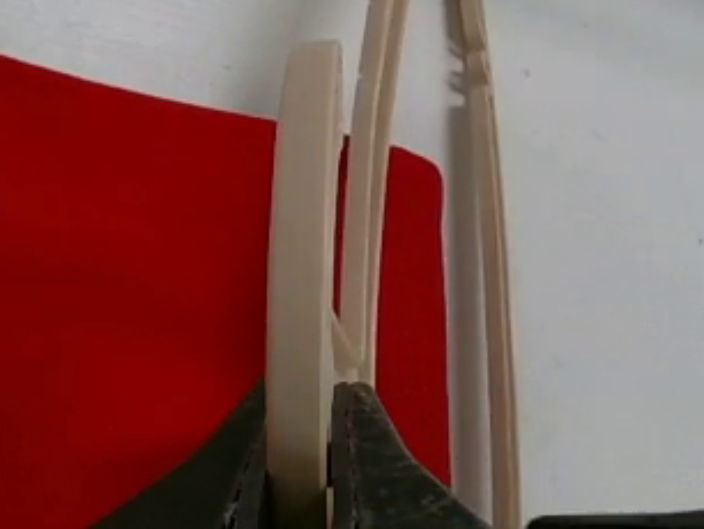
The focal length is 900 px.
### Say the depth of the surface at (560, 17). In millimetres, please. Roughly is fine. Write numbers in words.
Four hundred two millimetres

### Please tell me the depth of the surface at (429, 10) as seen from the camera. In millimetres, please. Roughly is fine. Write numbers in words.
Three hundred forty-eight millimetres

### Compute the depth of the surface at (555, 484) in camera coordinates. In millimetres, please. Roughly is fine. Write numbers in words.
Three hundred twenty-five millimetres

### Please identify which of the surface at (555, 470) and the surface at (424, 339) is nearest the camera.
The surface at (424, 339)

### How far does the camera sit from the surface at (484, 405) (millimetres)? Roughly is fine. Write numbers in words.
Three hundred thirteen millimetres

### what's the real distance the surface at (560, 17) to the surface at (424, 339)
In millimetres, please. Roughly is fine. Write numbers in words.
One hundred ninety-three millimetres

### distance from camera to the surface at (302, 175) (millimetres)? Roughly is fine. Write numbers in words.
One hundred fifteen millimetres

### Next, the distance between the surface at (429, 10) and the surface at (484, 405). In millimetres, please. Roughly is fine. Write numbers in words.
One hundred fifty-two millimetres

